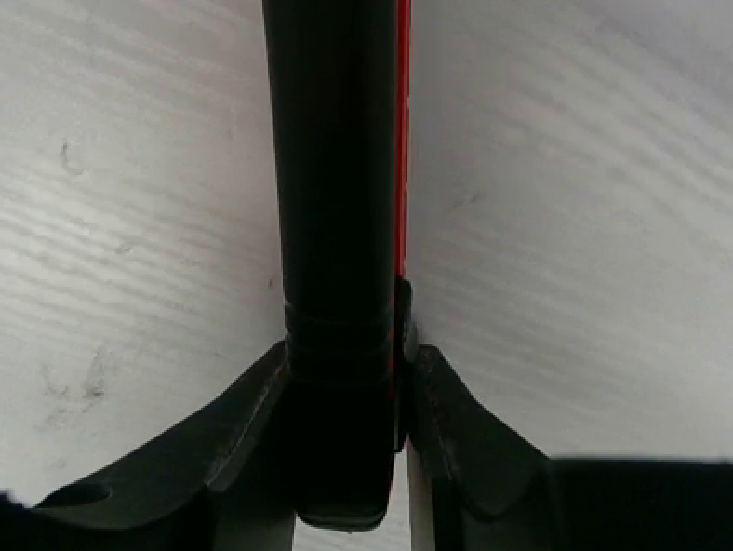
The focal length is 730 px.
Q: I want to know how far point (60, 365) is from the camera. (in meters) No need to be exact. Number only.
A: 0.15
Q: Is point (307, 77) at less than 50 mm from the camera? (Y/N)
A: N
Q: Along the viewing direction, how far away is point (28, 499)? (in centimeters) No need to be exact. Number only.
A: 16
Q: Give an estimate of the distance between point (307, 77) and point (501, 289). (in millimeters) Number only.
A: 65
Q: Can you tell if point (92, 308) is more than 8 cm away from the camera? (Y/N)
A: Y
